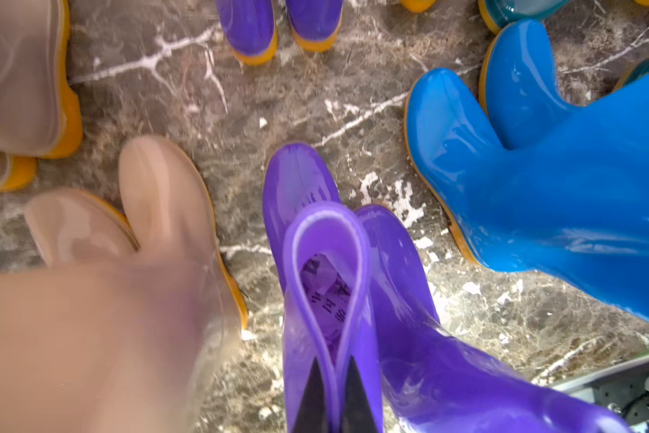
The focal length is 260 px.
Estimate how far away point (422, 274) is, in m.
0.30
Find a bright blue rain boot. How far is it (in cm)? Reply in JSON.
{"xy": [591, 206], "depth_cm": 17.9}
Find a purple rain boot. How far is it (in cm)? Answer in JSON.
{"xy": [244, 5], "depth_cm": 22.3}
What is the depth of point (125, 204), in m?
0.28
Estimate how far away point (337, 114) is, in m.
0.33
